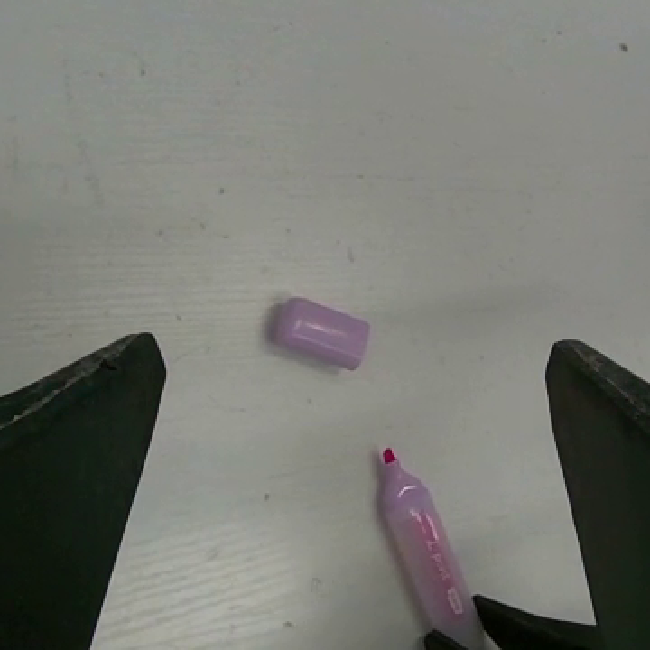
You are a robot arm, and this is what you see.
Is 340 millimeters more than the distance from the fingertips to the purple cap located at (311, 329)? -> Yes.
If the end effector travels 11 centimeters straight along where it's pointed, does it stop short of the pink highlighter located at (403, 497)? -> No.
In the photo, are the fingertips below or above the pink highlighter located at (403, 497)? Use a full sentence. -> The fingertips appear above the pink highlighter located at (403, 497) in the photo.
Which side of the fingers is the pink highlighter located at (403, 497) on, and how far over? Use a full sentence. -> The TCP must translate sideways to align with the pink highlighter located at (403, 497), by 1.8 centimeters right.
